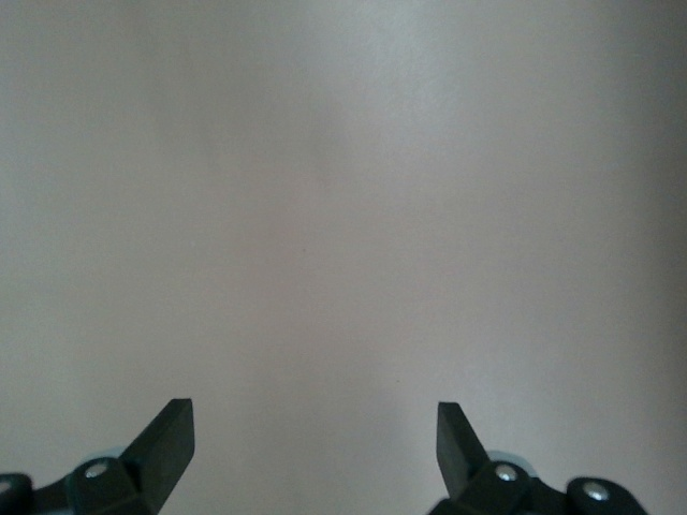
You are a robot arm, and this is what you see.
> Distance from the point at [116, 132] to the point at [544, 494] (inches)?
17.5 inches.
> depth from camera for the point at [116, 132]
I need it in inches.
15.9 inches.
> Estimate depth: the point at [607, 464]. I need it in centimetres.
38.7 centimetres.
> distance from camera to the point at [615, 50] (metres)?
0.356 metres.
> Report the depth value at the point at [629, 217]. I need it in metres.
0.366 metres.
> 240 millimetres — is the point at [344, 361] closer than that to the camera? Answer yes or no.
No.
